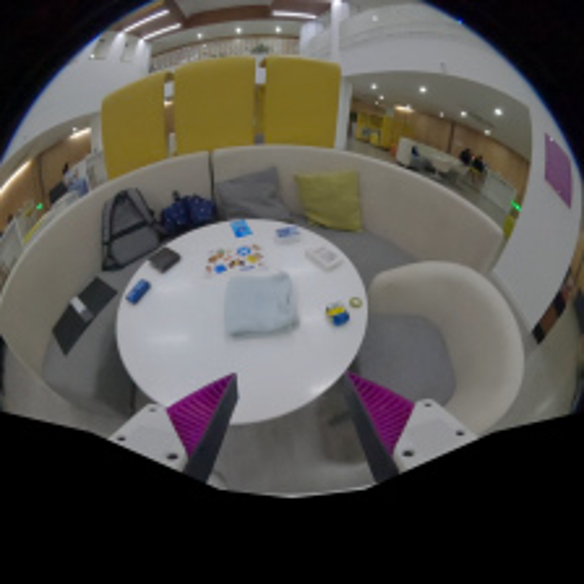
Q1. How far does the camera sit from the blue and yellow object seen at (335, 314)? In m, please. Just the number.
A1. 0.606

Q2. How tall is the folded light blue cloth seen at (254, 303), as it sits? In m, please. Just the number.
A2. 0.022

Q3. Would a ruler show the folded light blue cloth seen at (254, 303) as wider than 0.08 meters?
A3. yes

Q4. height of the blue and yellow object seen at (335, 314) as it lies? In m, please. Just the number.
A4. 0.030

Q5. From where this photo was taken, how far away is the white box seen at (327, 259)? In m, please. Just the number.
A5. 0.767

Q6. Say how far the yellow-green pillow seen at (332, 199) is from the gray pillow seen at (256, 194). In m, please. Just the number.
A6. 0.477

